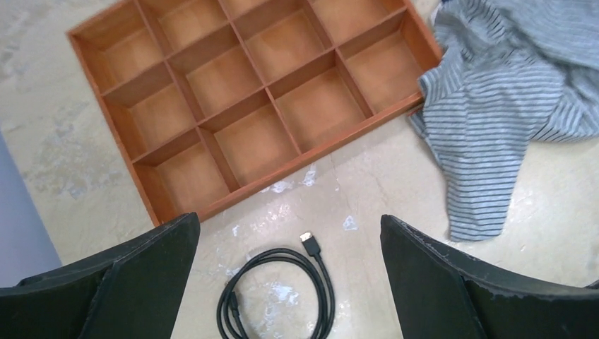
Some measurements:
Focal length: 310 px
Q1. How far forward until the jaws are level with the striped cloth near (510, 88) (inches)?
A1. ~7.3 in

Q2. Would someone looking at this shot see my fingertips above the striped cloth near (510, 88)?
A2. no

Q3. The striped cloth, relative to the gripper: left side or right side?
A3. right

